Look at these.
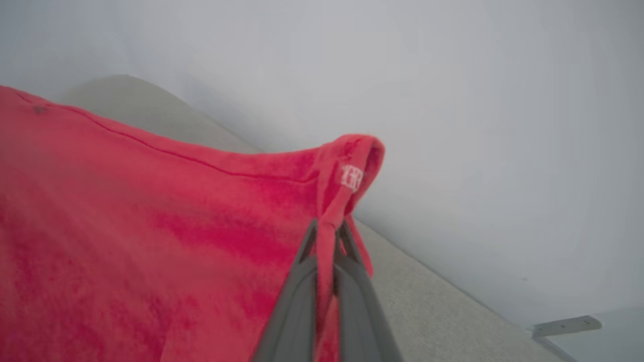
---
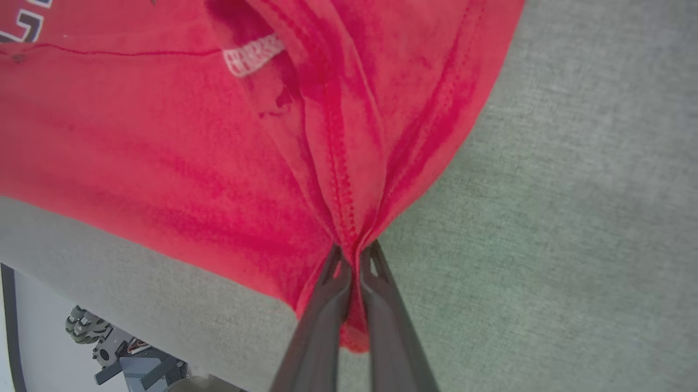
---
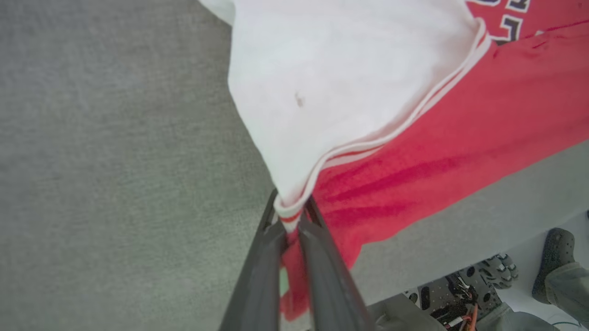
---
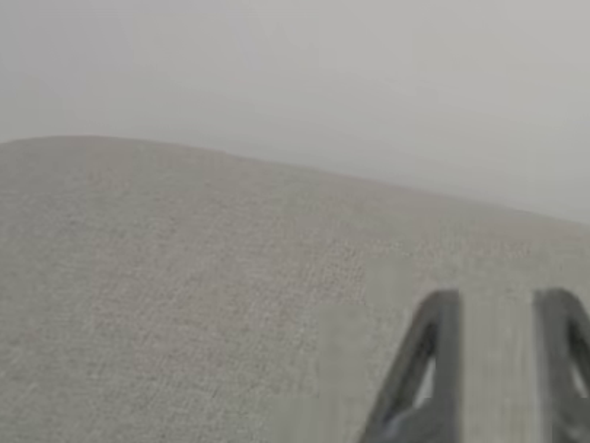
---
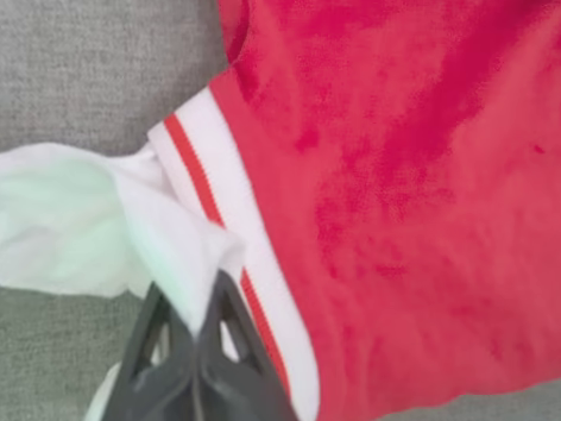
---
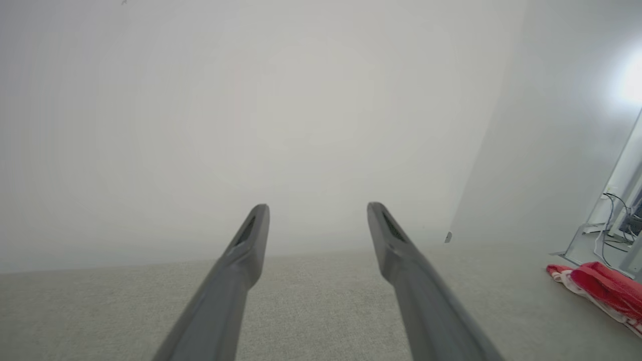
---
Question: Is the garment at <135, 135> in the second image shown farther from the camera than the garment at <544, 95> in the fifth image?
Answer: nope

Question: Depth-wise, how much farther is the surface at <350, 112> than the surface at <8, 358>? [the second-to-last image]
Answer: 2.2cm

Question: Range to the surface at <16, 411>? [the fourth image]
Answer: 30.1cm

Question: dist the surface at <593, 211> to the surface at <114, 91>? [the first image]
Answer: 85.6cm

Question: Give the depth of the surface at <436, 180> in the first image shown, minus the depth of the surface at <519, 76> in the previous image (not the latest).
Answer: 20.5cm

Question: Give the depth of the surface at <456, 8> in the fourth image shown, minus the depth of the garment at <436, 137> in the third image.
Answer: 45.6cm

